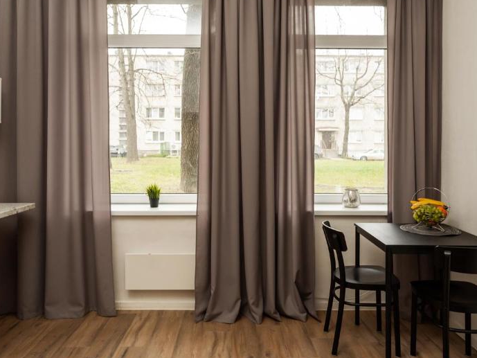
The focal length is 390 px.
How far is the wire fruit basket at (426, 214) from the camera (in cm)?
236.1
